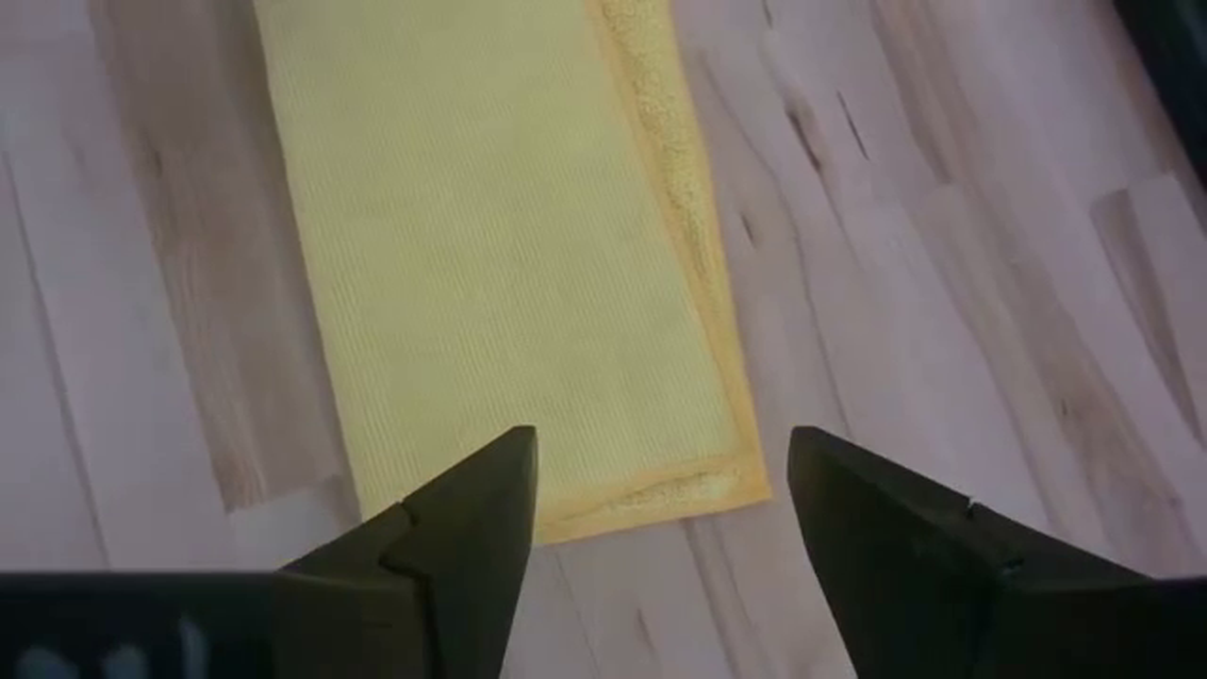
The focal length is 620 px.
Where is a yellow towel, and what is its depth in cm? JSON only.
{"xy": [496, 166], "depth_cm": 24.1}
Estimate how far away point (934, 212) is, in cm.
24.2
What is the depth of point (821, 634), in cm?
22.1
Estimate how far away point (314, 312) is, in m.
0.232
